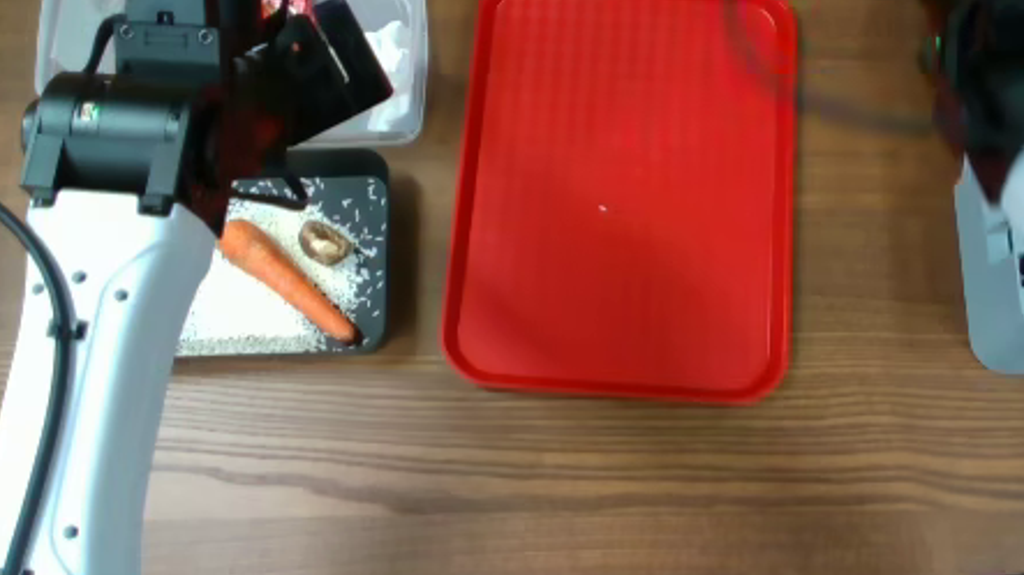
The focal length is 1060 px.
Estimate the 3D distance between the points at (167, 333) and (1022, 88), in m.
0.415
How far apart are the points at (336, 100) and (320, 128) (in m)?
0.019
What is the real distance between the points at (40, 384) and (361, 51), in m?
0.296
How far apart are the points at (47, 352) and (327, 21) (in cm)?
29.2
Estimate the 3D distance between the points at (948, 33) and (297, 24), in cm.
36.7
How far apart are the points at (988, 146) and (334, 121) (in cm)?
36.7
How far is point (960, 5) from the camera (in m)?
0.571
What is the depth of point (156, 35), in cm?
49.1
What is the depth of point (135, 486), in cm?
43.0
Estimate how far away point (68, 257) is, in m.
0.426
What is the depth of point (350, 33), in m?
0.632
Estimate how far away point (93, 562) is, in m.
0.395
